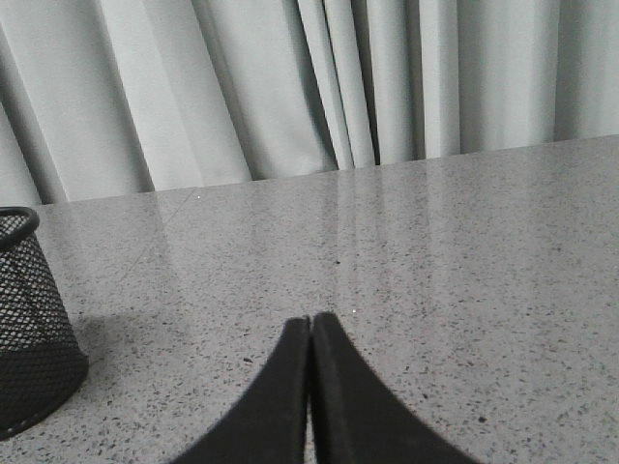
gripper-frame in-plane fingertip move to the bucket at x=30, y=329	143 mm to the left / 66 mm down
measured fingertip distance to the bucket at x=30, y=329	193 mm
